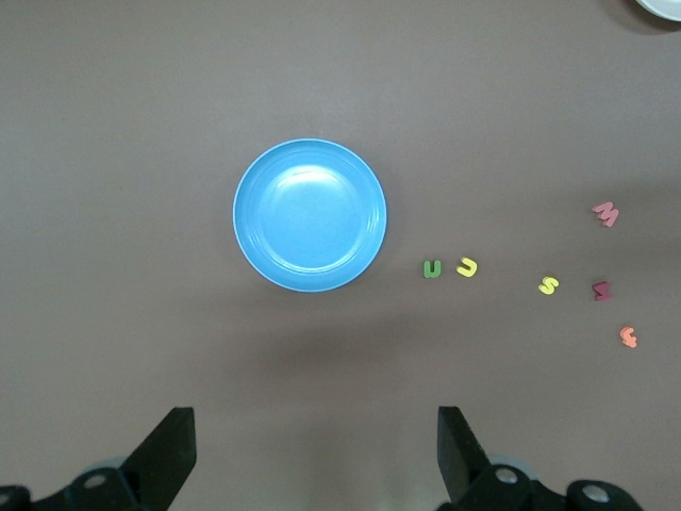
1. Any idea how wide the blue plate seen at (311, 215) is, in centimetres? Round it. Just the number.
20
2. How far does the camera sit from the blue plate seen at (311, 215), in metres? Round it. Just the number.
0.55
